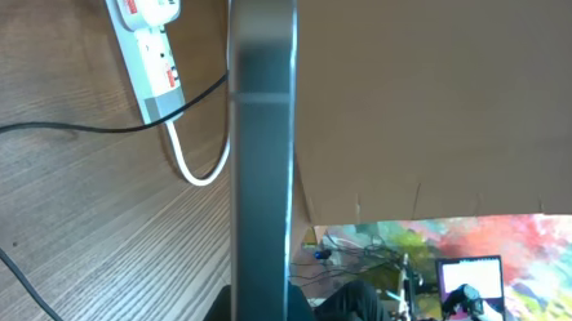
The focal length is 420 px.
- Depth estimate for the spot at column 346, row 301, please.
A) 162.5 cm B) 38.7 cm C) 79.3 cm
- A
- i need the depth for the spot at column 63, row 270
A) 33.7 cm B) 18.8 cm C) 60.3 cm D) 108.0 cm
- A
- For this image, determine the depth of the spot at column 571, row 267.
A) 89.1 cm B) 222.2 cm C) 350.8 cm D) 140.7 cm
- B
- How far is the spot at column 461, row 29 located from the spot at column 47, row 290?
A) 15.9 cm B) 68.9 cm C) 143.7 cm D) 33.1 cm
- B
